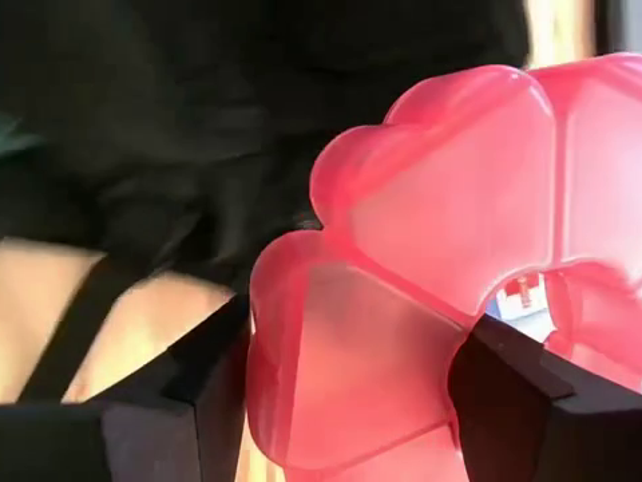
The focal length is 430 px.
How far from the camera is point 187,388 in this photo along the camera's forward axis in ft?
0.20

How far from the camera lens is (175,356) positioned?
0.07 metres

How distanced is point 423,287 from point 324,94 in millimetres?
243

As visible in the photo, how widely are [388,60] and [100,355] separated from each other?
281mm

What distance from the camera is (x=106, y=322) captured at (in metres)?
0.30

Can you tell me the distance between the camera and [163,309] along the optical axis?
0.31 meters

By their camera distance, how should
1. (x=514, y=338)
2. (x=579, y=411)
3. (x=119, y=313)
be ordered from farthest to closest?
(x=119, y=313) → (x=514, y=338) → (x=579, y=411)

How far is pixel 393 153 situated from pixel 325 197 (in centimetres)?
1.6

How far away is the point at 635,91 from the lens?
85 millimetres

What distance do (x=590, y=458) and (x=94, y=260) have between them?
306mm

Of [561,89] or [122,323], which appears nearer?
[561,89]

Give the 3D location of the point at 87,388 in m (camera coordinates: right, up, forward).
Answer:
(-0.162, -0.102, 0.291)

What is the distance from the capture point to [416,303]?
8.4cm

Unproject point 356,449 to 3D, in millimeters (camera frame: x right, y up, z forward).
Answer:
(7, -43, 89)

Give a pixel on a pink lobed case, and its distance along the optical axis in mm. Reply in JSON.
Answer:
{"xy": [478, 255], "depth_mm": 85}

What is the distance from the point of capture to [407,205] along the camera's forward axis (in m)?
0.08

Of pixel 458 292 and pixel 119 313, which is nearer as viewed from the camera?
pixel 458 292

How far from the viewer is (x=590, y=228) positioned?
8.8 cm
